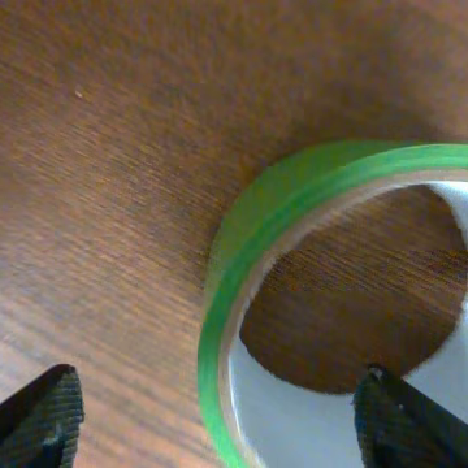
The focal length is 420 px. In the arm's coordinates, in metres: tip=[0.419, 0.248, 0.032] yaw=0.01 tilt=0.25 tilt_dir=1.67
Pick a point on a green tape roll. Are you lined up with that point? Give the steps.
Green tape roll: at (341, 167)
Spot straight below the gripper: (218, 384)
Offset right in the picture: about 0.021 m
Offset up in the picture: about 0.050 m
Picture right, in the arm's axes = (cos(yaw), sin(yaw)) = (cos(0.01), sin(0.01)) = (1.000, 0.010)
Picture up, in the arm's axes = (-sin(yaw), cos(yaw)) = (-0.010, 1.000)
Move = offset right * picture right + offset up * picture up = 0.021 * (1.000, 0.010) + 0.050 * (-0.010, 1.000) = (0.021, 0.050) m
Target = tip + move = (0.419, 0.248) + (0.021, 0.050) = (0.440, 0.298) m
Length of the move = sqrt(0.021^2 + 0.050^2) = 0.054 m
Lined up (within 0.02 m)? 0.054 >= 0.02, so no
